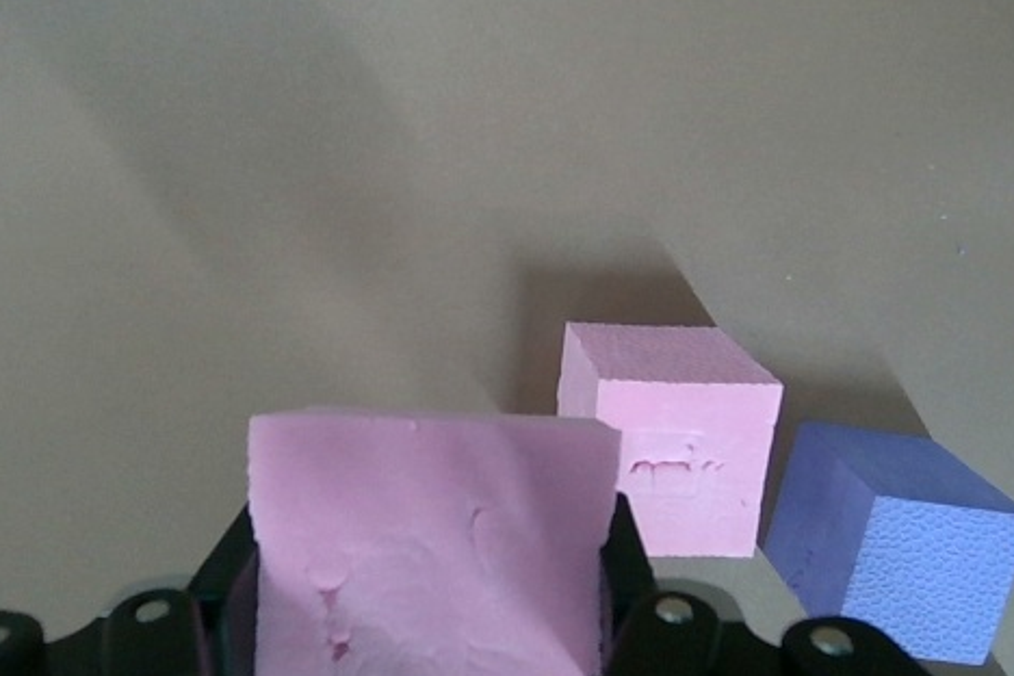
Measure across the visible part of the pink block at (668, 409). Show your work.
Real size ≈ 8.0 cm
Endpoints: (663, 556), (672, 328)
Size in the image = √((672 - 663)² + (556 - 328)²) = 228 px
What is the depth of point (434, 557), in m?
0.133
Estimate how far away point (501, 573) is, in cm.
13.2
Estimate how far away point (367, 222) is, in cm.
30.6
